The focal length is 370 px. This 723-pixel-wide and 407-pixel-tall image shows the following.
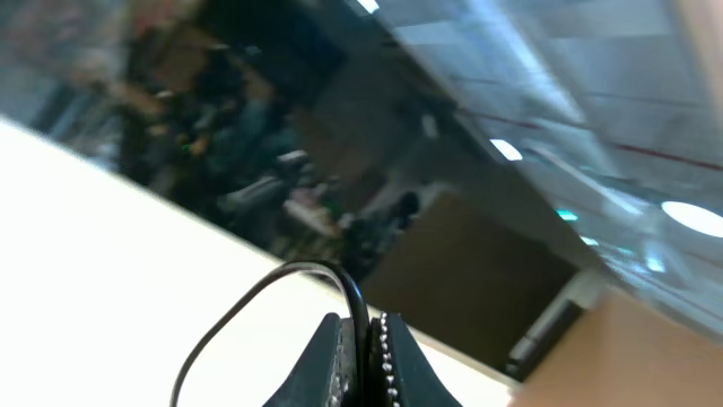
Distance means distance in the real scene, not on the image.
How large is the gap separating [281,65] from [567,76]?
148.1 centimetres

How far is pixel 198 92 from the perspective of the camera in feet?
5.32

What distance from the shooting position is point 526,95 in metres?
2.10

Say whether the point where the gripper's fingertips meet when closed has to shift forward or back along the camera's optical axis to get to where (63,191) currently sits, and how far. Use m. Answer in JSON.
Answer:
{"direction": "forward", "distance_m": 0.389}

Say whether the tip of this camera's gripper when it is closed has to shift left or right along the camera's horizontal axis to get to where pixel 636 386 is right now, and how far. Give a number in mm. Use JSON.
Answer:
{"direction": "right", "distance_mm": 633}

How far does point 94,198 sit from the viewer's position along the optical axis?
0.50 metres

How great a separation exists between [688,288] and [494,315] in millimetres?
3362

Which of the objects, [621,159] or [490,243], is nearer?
[490,243]

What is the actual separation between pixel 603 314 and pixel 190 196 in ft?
5.11

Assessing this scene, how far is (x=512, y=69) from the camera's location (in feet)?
6.47

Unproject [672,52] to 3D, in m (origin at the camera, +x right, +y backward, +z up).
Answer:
(1.337, -1.574, 0.656)

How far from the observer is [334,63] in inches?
66.82

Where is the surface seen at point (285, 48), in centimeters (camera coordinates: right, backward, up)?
(-36.0, -166.5, 71.0)

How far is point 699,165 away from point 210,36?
2740 millimetres

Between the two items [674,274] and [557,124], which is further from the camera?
[674,274]

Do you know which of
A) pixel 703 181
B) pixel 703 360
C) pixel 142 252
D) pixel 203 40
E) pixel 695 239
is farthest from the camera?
pixel 695 239

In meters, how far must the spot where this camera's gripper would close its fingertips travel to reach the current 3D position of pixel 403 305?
0.87

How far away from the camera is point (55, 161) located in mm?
482

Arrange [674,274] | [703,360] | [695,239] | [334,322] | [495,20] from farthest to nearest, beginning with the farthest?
[674,274], [695,239], [495,20], [703,360], [334,322]

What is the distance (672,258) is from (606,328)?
2.86 m

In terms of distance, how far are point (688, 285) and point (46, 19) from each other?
4739 mm

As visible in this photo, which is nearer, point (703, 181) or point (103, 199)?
point (103, 199)

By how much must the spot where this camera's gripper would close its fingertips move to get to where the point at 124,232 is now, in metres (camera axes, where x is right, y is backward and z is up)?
(-0.345, -0.430, -0.007)

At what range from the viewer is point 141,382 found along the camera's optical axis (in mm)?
592

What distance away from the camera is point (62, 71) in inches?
62.24

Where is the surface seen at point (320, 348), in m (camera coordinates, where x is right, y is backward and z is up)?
(-0.009, -0.072, -0.028)

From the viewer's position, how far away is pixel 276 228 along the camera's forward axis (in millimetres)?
1699
